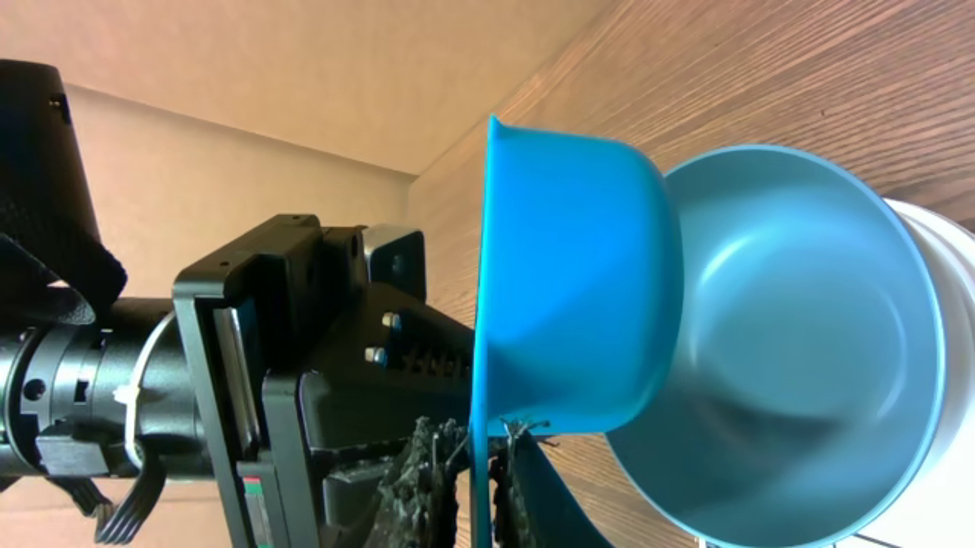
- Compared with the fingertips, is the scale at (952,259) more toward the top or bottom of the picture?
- The scale at (952,259) is nearer the top of the picture than the fingertips.
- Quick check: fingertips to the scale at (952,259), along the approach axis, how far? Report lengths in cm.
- About 11cm.
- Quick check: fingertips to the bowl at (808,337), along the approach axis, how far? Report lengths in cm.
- About 14cm.
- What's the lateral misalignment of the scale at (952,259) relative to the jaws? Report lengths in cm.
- 19cm to the right, approximately.
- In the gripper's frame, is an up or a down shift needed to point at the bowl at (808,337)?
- In the gripper's own frame, the vertical direction toward the bowl at (808,337) is down.
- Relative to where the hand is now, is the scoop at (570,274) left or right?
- Pretty sure it's right.
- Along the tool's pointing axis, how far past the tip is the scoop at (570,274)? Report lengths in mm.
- About 14mm, forward only.
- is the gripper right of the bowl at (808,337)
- no
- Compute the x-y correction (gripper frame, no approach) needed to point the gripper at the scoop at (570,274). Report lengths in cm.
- It's 2cm to the right and 3cm up in the gripper's frame.
